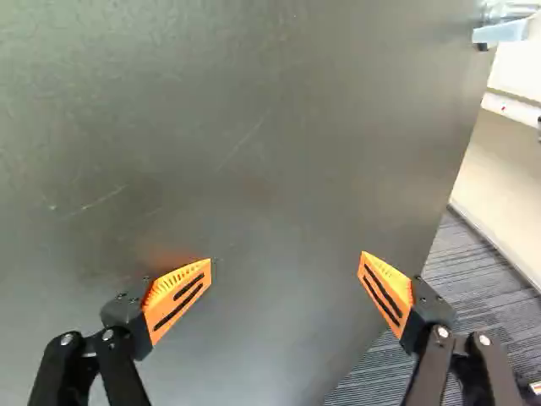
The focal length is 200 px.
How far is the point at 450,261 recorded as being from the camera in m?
1.001

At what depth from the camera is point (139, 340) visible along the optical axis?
0.105 m

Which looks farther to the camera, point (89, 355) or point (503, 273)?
point (503, 273)

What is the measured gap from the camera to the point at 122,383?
0.081m

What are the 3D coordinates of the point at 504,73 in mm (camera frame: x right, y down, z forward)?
(786, -480, 662)

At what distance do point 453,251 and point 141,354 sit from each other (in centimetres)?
136.1

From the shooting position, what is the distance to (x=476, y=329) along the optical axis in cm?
78.4

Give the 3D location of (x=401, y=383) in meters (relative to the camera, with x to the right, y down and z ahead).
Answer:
(0.460, 0.638, 0.730)

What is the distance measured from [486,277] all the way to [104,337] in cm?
135.1

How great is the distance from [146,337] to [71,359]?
0.103 feet

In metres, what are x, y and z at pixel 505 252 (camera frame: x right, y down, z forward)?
(1.045, 0.188, 0.898)

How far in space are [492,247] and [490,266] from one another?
0.421 ft

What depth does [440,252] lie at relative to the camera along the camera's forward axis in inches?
41.26

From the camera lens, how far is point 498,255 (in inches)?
38.05

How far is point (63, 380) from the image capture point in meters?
0.078

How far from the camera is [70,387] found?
0.077 meters

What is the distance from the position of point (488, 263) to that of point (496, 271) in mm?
49

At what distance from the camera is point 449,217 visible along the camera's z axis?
118.3 centimetres

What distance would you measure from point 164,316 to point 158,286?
2.0cm
